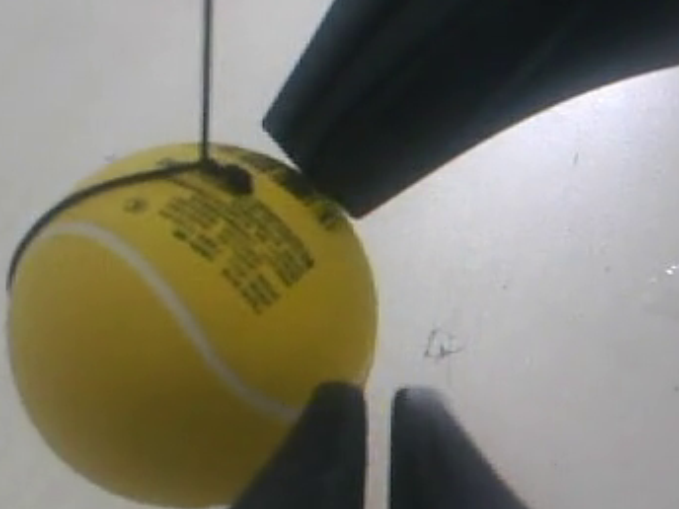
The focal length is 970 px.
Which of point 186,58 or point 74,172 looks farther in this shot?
point 186,58

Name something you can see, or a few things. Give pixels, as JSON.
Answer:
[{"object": "ball", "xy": [162, 344]}]

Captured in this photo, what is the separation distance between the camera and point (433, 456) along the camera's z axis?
3.77 inches

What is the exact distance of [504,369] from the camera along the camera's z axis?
26.8 cm

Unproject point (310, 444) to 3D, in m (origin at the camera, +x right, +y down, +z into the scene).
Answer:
(-0.003, 0.019, 0.098)

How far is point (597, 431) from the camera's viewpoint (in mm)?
256

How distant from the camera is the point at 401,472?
96 millimetres

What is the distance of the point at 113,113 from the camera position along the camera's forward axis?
336 millimetres

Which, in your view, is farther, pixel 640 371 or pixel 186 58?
pixel 186 58

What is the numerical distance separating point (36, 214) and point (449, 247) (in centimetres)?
12.5

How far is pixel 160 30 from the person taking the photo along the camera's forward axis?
377 millimetres

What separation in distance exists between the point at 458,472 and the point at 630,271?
224 mm

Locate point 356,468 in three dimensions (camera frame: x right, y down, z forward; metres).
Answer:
(0.002, 0.021, 0.096)

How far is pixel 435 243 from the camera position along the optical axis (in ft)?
0.994

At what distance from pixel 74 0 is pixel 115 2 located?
0.051 ft

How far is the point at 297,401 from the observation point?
0.126 m

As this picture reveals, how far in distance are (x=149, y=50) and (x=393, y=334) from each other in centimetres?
16.0

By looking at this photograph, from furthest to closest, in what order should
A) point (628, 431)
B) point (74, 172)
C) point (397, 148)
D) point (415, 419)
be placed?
point (74, 172) → point (628, 431) → point (397, 148) → point (415, 419)
